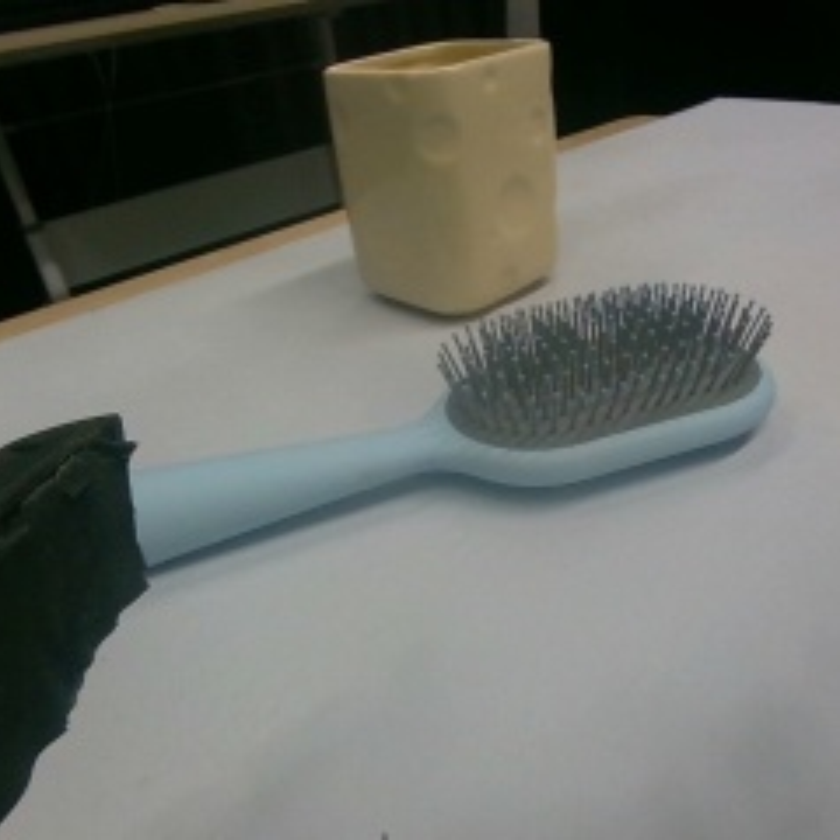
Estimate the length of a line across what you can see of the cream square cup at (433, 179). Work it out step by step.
Physical size ≈ 10.2 cm
Opposite edges: (340, 187), (556, 169)
Apparent size = √((556 − 340)² + (187 − 169)²) = 217 px
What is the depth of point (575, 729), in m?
0.17
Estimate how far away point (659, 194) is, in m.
0.49
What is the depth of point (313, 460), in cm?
23.9
